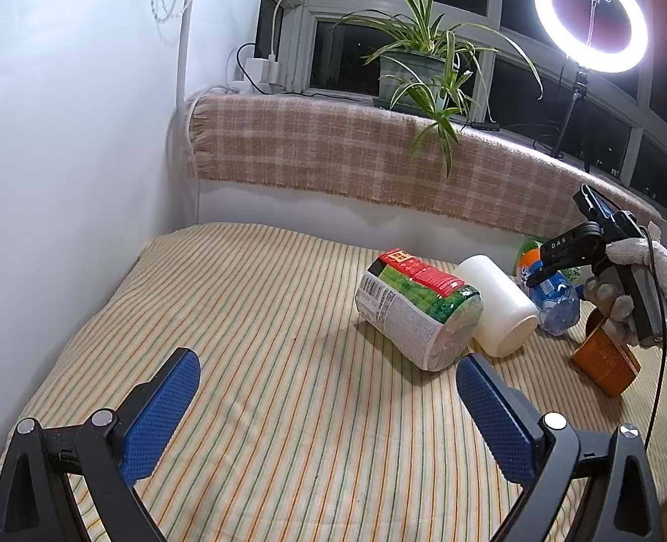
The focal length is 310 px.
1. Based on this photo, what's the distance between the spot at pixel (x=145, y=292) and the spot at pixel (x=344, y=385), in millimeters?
228 mm
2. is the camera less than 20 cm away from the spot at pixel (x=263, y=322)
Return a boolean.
False
